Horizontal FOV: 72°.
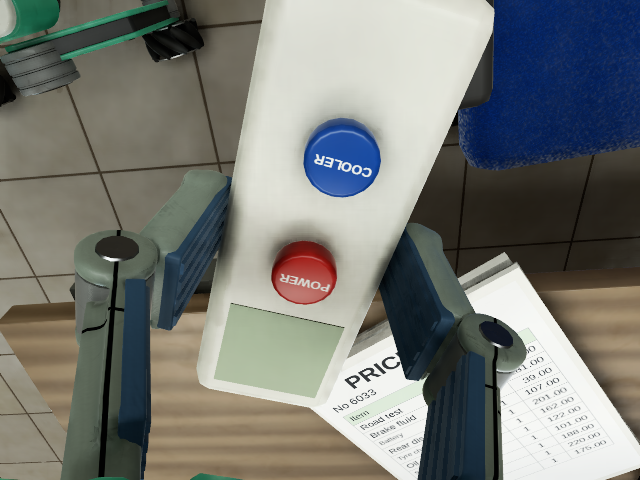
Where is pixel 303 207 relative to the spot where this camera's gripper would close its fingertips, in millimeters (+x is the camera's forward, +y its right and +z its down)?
(-11, -1, -11)

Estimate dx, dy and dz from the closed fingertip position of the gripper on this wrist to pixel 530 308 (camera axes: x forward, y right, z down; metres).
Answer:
(0.198, 0.158, 0.048)

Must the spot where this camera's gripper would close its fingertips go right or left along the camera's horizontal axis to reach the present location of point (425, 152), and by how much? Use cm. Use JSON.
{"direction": "right", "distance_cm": 2.9}

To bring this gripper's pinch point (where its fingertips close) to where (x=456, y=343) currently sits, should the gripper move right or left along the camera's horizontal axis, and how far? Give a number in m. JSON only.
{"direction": "right", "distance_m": 0.034}

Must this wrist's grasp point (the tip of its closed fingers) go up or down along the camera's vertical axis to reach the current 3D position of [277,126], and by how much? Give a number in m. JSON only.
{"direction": "up", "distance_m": 0.029}

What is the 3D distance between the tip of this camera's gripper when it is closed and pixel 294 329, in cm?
2.9

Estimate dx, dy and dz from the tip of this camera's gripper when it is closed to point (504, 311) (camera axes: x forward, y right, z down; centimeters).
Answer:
(20.0, 14.0, 5.0)

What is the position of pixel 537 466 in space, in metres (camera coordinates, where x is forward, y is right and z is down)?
(0.432, 0.212, 0.221)

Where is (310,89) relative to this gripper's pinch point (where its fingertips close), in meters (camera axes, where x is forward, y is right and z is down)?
(-0.027, 0.001, -0.037)

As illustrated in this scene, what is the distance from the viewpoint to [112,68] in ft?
3.169

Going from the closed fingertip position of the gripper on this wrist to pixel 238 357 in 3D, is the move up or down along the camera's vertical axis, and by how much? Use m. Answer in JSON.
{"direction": "down", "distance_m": 0.036}

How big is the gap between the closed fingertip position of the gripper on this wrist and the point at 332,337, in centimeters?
3.2

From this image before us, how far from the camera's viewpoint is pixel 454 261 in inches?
48.31

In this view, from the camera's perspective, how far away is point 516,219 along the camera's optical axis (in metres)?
1.154

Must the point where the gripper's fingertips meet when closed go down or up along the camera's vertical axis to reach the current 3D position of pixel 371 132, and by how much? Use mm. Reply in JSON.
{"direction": "up", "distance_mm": 27}

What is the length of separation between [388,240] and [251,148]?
4.4 centimetres

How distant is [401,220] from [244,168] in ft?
0.143

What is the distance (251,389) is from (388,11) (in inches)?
4.89

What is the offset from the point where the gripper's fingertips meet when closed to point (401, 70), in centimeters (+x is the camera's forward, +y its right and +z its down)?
(-2.9, 2.1, -4.0)

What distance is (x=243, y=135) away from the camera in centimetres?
11.0
